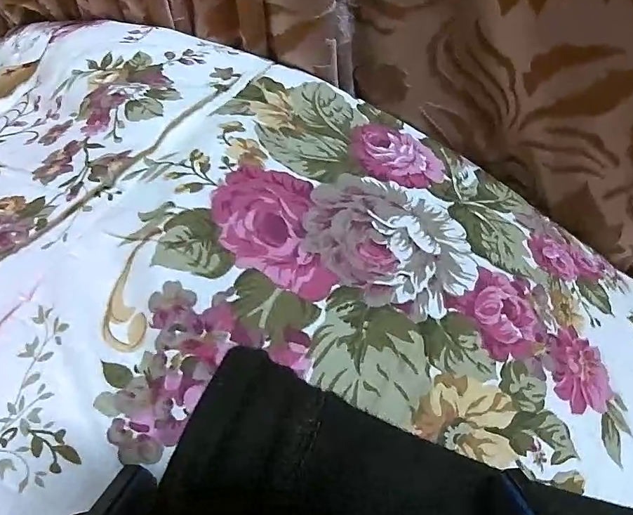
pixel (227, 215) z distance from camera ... 6 in
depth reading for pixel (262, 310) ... 5 in
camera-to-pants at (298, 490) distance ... 4 in
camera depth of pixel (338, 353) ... 5 in
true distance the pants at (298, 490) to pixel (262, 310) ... 2 in
